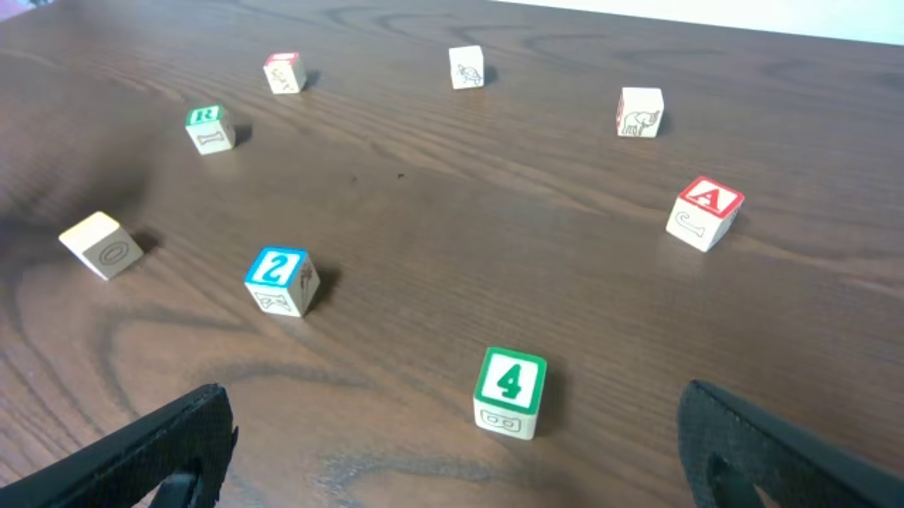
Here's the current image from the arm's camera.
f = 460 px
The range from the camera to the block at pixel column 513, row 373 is 0.22 m.
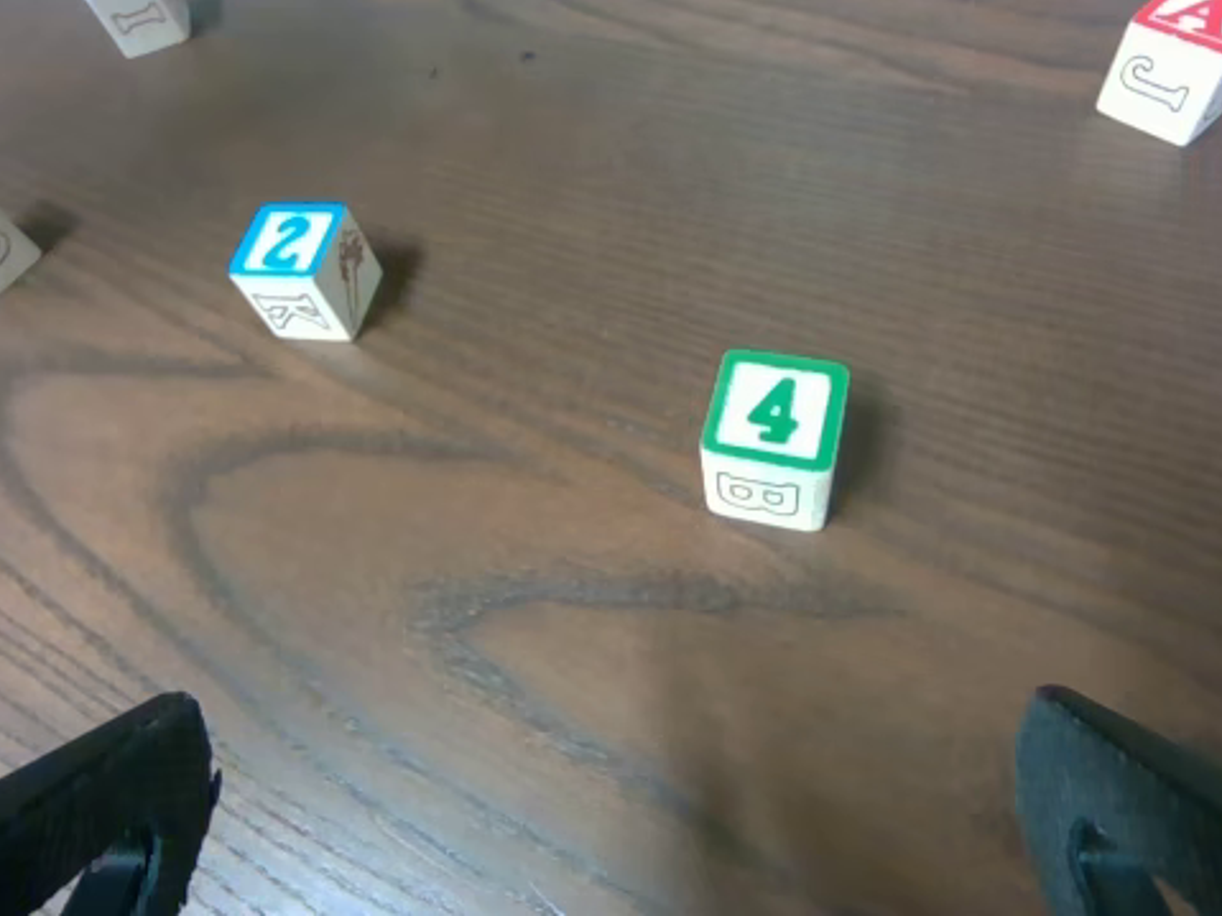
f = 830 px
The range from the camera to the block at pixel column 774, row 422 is 0.19 m.
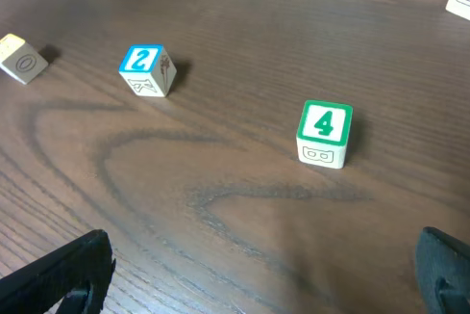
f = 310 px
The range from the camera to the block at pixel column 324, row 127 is 0.19 m.
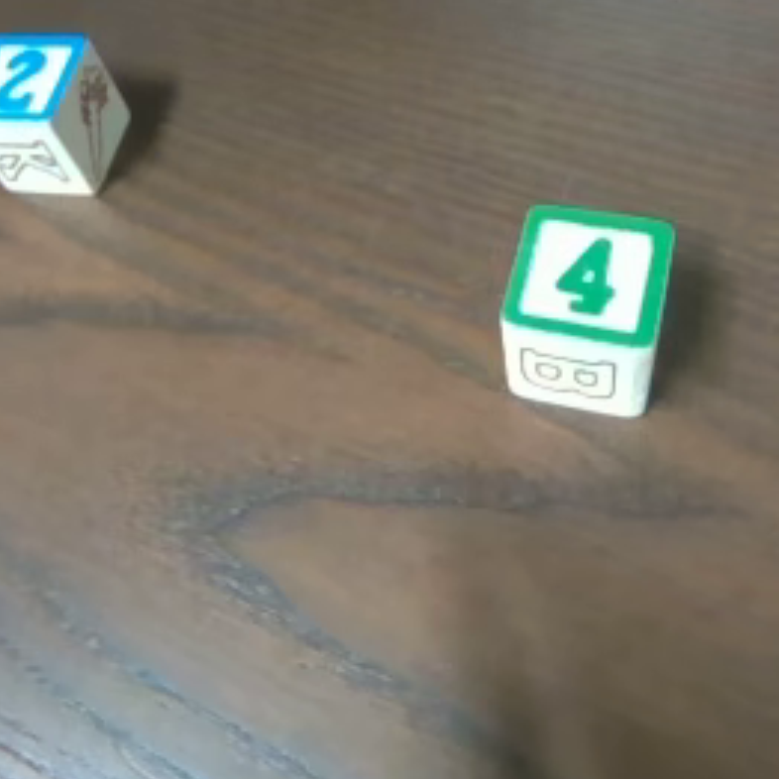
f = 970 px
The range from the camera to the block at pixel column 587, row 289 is 0.19 m.
